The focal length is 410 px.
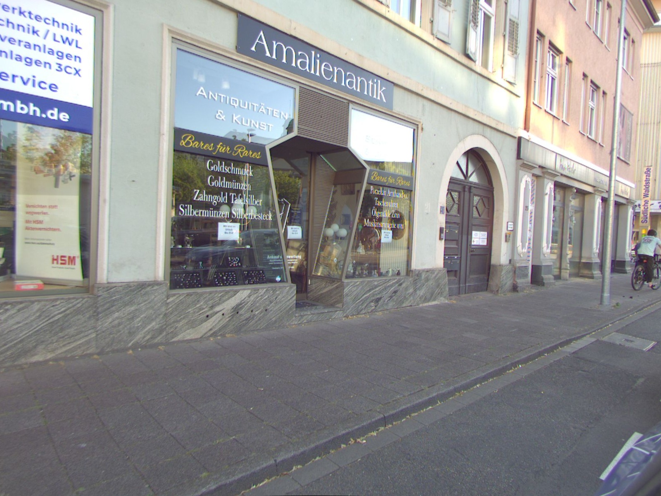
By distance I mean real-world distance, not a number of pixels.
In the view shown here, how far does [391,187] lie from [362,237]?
1.44 meters

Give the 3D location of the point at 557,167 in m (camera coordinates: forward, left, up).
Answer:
(11.94, -6.49, 2.22)

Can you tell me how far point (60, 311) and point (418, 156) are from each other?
610 cm

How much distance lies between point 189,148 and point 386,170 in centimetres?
446

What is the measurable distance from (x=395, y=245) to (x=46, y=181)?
18.8 feet

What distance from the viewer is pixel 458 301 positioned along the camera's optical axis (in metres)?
8.40

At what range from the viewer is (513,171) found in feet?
34.1

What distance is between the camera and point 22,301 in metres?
3.57

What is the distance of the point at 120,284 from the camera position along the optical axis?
4.17 m

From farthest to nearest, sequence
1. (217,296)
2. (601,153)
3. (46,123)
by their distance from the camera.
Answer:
(601,153) → (217,296) → (46,123)

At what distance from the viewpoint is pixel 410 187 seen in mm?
7617

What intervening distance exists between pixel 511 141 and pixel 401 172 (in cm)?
399

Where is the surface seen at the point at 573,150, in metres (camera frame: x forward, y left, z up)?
(12.97, -7.53, 2.91)

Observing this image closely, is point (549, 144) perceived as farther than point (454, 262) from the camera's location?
Yes

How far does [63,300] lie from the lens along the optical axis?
3777 mm

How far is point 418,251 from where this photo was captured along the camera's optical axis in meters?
7.82

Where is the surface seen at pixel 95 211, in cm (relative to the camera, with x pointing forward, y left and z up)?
(404, 236, 35)

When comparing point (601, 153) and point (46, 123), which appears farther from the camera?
point (601, 153)

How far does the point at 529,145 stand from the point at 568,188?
13.7ft

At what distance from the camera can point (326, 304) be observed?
6452mm

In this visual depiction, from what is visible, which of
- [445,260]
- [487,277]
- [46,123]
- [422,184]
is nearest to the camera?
[46,123]

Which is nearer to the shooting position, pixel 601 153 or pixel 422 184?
pixel 422 184

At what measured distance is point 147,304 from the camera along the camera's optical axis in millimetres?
4342
